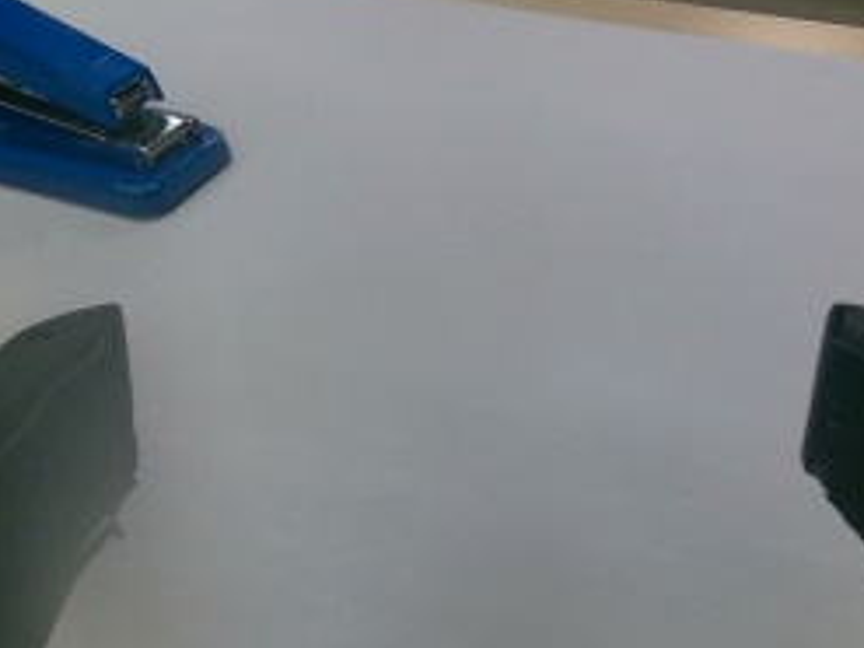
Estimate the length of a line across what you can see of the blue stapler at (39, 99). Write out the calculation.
True size ≈ 5.7 cm
Endpoints: (15, 184), (61, 23)
Apparent size = √((61 - 15)² + (184 - 23)²) = 167 px
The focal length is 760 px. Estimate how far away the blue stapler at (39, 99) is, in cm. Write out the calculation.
Depth = focal length × true size / apparent size = 760 × 5.7 / 167 = 25.9 cm
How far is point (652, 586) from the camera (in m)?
0.151
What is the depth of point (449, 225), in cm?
24.5
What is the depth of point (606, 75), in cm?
32.6
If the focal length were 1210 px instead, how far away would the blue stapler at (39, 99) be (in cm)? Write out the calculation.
Depth = focal length × true size / apparent size = 1210 × 5.7 / 167 = 41.3 cm
